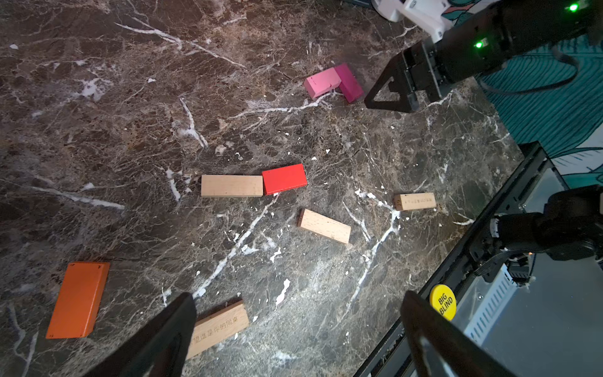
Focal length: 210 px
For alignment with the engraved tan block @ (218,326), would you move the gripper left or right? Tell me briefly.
From what I can see, left.
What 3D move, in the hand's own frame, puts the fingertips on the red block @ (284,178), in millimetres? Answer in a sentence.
In the end effector's own frame, reaching the red block @ (284,178) takes a move of 15 mm left, 38 mm down and 200 mm forward.
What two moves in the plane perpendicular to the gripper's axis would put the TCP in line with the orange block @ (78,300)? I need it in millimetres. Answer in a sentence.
It's 206 mm left and 94 mm down in the gripper's frame.
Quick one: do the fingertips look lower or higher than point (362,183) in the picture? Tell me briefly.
The fingertips are lower in the picture.
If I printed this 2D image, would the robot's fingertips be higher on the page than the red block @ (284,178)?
No.
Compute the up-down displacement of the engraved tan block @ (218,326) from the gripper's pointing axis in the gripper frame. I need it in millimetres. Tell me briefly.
146 mm down in the wrist view.
